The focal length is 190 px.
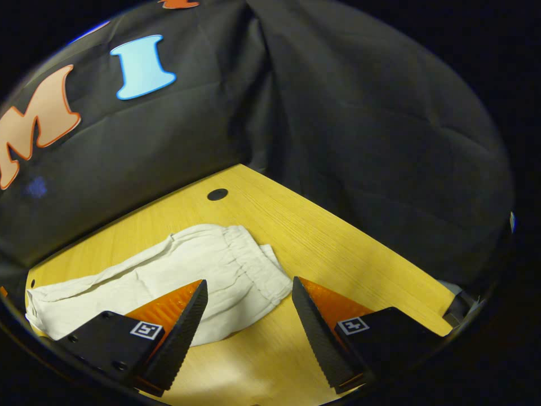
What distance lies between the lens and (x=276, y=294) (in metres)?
0.19

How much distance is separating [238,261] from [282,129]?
0.57 metres

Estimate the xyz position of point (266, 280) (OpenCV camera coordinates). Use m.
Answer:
(-0.002, 0.111, 0.210)

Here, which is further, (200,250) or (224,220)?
(224,220)

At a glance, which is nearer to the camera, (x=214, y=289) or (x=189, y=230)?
(x=214, y=289)

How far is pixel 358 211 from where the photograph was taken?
0.57 m

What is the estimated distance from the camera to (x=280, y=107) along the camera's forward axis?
1.936 feet

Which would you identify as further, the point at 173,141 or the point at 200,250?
the point at 173,141

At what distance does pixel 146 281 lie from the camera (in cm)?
22.2

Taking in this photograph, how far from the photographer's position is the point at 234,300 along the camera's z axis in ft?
0.61

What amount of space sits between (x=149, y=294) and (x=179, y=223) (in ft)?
0.63

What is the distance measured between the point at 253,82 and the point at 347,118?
1.094 ft

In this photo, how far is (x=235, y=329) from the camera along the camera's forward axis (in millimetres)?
156

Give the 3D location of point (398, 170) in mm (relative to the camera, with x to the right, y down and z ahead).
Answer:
(353, -102, 399)

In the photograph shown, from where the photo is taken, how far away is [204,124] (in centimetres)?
45.0

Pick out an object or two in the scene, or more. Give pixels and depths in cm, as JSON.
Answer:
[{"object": "tabletop", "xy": [336, 248], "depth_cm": 25.3}, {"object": "trousers", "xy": [178, 265], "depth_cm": 24.8}]

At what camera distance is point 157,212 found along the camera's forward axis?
1.315 feet

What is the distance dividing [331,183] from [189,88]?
574mm
